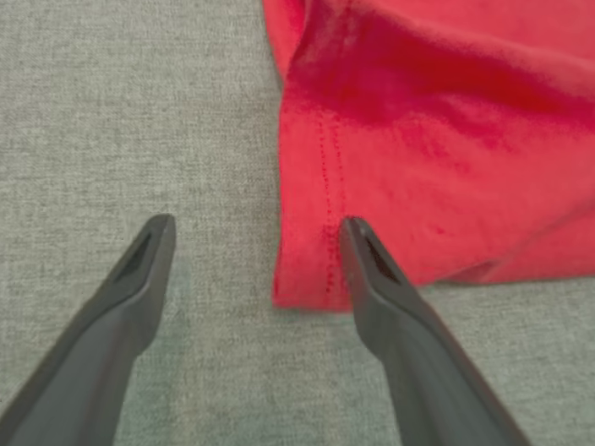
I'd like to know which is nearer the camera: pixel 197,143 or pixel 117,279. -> pixel 117,279
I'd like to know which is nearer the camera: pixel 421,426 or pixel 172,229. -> pixel 421,426
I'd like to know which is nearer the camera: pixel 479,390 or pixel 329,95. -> pixel 479,390
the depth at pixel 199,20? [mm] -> 154
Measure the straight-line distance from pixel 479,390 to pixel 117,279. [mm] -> 66
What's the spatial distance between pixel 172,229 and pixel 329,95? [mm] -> 75
